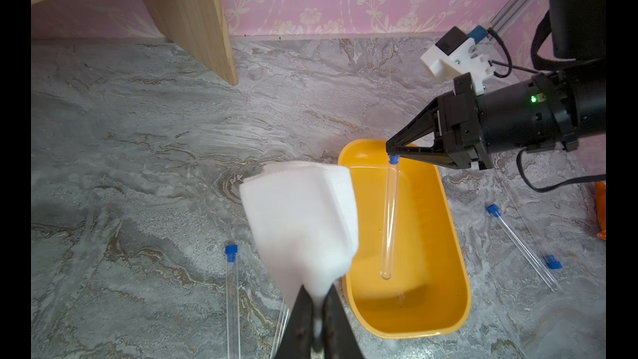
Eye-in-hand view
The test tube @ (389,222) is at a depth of 13.7 inches.
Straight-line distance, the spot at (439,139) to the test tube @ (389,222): 6.6 inches.
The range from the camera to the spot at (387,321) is 10.8 inches.
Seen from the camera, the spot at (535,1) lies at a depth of 22.3 inches.
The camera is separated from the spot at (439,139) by 8.5 inches.
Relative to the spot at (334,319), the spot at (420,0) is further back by 17.6 inches.
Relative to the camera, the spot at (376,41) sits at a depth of 20.9 inches.
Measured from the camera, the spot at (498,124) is 7.3 inches away.
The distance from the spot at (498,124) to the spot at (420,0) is 20.2 inches.
